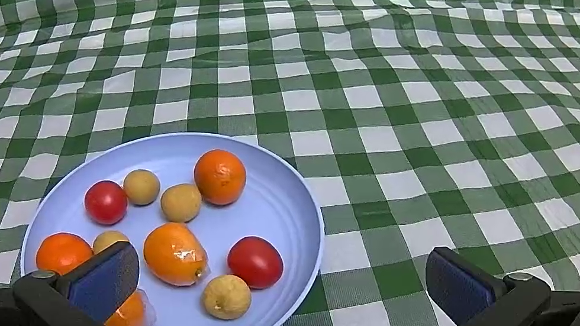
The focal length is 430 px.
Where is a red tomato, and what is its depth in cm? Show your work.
Location: (255, 258)
Edges: (242, 279), (270, 244)
Span in pixels = √((270 - 242)² + (279 - 244)²) = 45 px
True span ≈ 2.8 cm
Distance = focal length · true span / span in pixels = 430 · 2.8 / 45 = 26.8 cm
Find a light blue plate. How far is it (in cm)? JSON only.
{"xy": [278, 210], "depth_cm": 31.1}
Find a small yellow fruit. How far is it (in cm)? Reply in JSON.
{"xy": [225, 299], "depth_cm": 24.3}
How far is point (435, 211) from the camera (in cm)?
30.5
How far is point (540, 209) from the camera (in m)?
0.300
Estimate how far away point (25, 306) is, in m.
0.069
